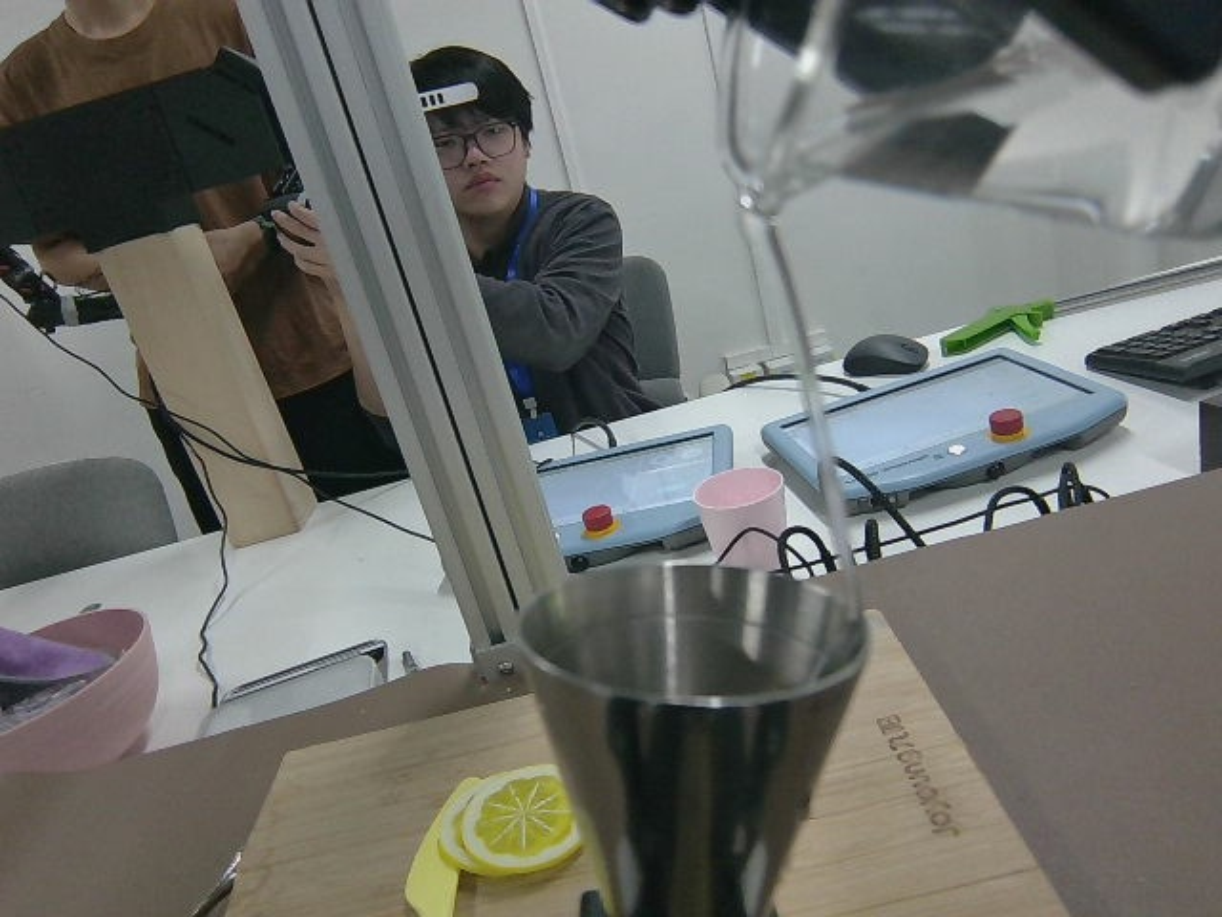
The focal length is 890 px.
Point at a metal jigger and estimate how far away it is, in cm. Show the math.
Pixel: (669, 782)
Opposite edges: (552, 741), (831, 741)
Size in the image = 831 - 552 = 279 px
Real size: about 4.0 cm
Depth = focal length * real size / size in the image = 890 * 4.0 / 279 = 12.8 cm
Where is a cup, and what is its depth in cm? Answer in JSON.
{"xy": [739, 497], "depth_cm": 74.9}
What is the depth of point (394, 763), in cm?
45.1
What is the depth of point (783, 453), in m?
0.91
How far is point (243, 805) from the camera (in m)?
0.48
